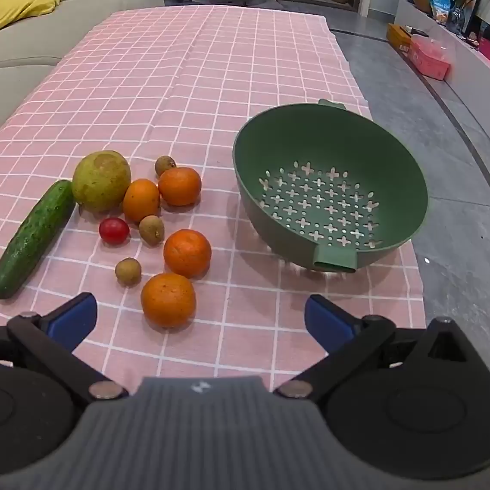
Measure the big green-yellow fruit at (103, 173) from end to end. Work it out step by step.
True size: about 6.7 cm
Edges: (87, 210), (114, 151)
Size in pixels = sqrt((114 - 87)^2 + (210 - 151)^2) = 65 px
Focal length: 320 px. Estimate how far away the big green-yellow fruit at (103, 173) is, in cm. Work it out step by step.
Depth = focal length * true size / size in pixels = 320 * 6.7 / 65 = 33.0 cm
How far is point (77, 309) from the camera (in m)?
0.113
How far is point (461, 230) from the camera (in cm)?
79.0
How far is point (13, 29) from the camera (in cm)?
86.4
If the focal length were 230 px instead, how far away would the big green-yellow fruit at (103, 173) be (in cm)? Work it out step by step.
Depth = focal length * true size / size in pixels = 230 * 6.7 / 65 = 23.7 cm
